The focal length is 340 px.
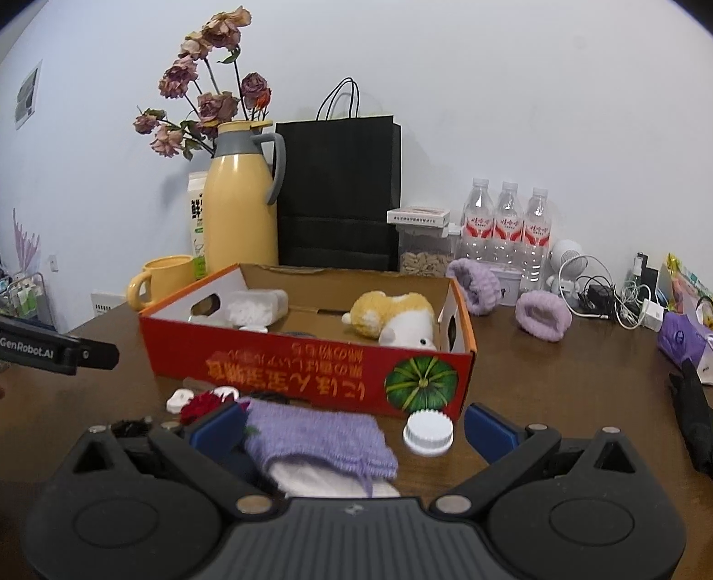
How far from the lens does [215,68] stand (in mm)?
719

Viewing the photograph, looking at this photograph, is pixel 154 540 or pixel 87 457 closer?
pixel 154 540

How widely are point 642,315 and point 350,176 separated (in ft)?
2.115

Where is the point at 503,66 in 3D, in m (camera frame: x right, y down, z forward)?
(0.309, -0.486, 0.558)

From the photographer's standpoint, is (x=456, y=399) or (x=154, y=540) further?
(x=456, y=399)

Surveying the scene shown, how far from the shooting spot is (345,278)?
48.1cm

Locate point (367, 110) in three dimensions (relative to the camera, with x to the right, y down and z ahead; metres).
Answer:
(0.023, -0.394, 0.670)

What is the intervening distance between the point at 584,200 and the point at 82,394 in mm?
907

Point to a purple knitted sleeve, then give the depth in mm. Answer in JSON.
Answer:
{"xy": [318, 441], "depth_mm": 184}

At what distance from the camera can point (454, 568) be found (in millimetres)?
36

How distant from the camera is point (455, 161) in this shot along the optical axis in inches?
25.75

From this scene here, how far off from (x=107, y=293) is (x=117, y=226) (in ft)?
0.957

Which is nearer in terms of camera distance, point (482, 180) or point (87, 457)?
point (87, 457)

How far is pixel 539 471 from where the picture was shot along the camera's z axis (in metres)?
0.068

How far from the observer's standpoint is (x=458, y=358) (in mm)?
246

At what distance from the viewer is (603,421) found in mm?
254

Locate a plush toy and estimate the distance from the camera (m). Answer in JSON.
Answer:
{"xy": [396, 317], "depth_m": 0.373}

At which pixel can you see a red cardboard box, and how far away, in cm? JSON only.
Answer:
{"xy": [309, 365], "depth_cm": 27.2}

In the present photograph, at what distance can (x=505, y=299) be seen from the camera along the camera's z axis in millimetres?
573

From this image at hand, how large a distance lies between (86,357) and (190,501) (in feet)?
0.596
